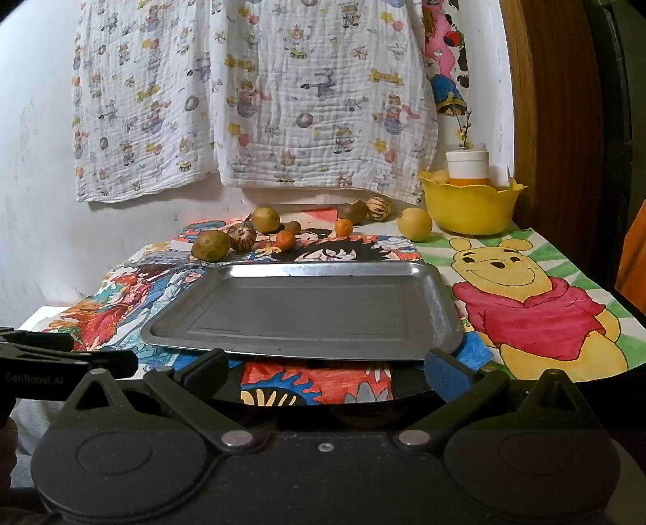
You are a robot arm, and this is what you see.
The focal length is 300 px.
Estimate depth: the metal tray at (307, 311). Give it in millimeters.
318 mm
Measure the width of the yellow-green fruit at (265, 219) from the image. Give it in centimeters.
5.6 cm
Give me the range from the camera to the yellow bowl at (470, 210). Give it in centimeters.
45.5 cm
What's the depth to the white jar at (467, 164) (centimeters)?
45.8 cm
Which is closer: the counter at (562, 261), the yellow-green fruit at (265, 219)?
The counter
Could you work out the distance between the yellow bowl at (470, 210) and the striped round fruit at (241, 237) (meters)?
0.387 m
